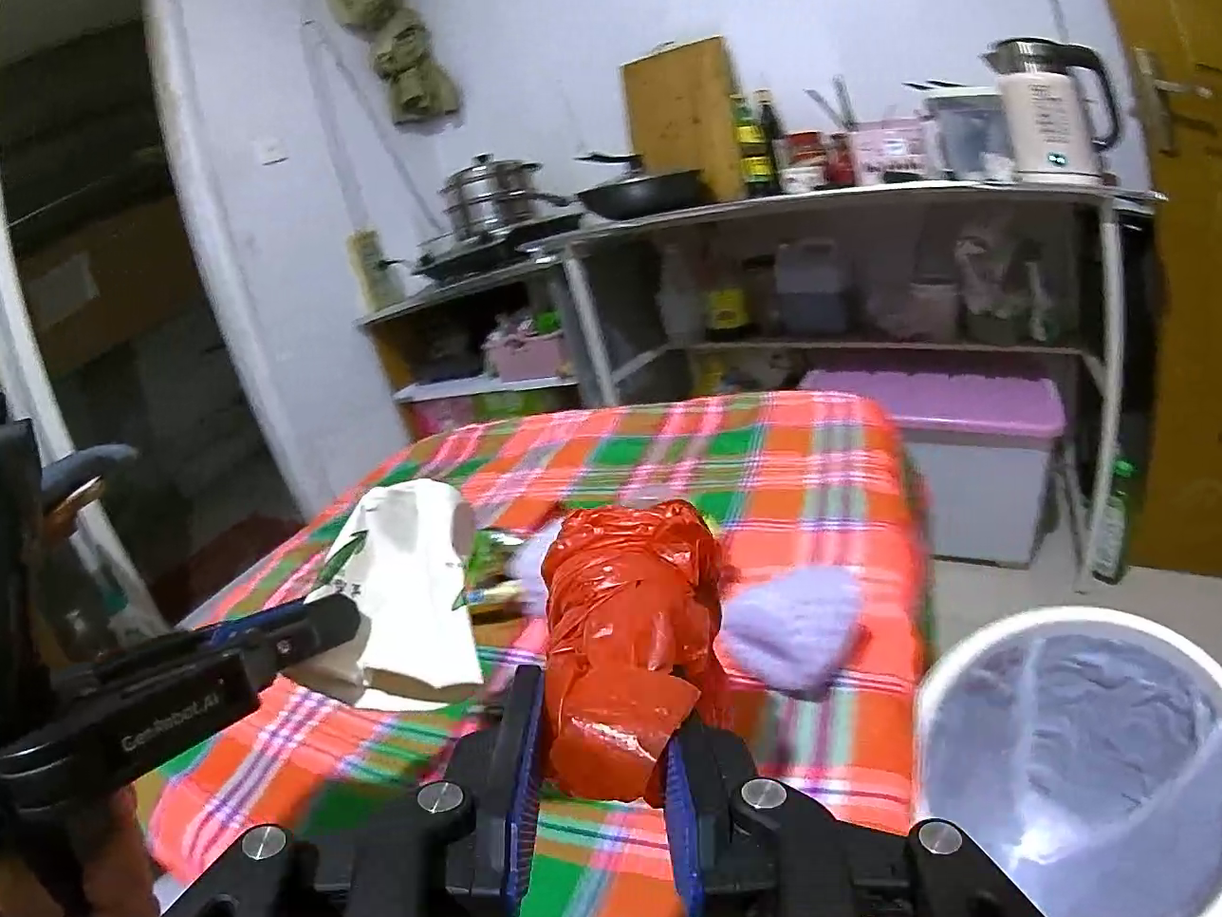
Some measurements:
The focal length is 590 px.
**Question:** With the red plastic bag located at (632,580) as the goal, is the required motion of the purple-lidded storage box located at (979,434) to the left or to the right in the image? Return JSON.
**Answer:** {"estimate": "left"}

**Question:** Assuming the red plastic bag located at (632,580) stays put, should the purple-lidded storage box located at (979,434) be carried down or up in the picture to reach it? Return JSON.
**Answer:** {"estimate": "down"}

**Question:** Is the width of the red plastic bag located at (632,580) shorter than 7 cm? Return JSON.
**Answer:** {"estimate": true}

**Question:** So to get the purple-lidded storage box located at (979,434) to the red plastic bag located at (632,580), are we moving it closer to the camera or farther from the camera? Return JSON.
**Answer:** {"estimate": "closer"}

